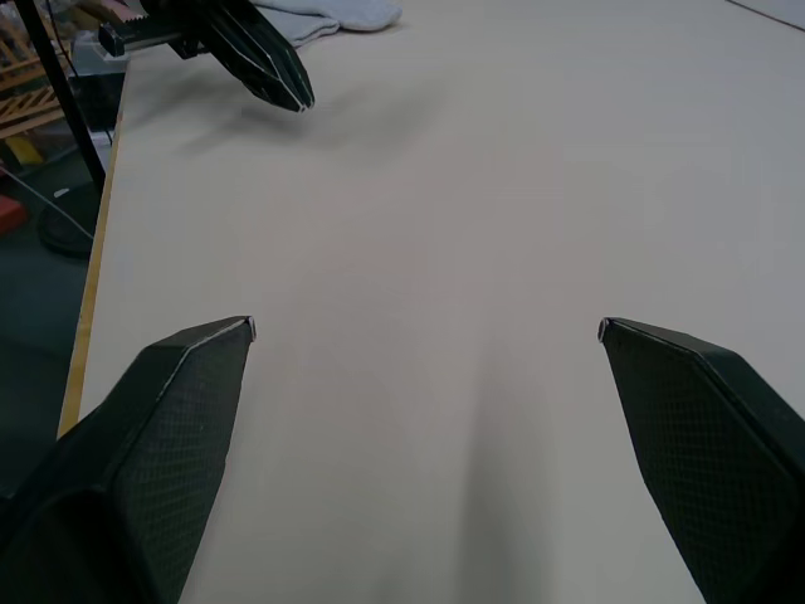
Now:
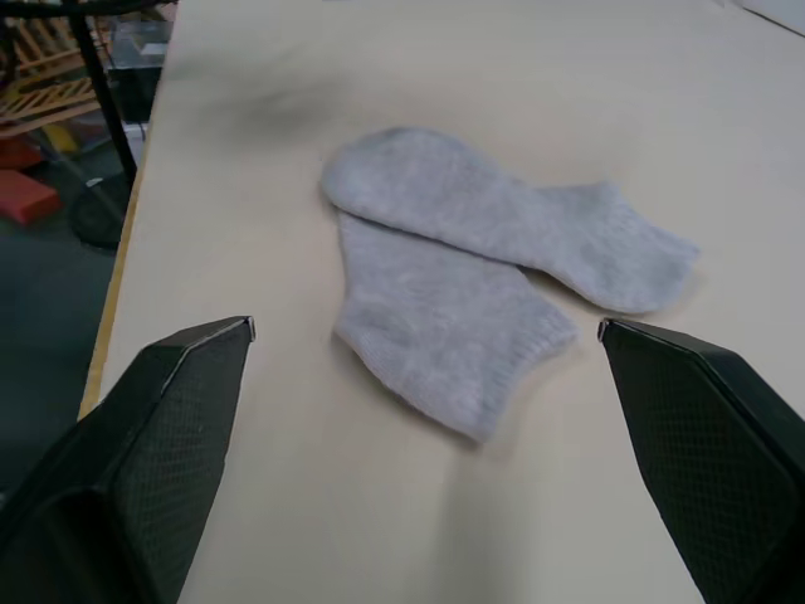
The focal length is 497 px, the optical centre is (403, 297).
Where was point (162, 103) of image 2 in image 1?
[133, 91]
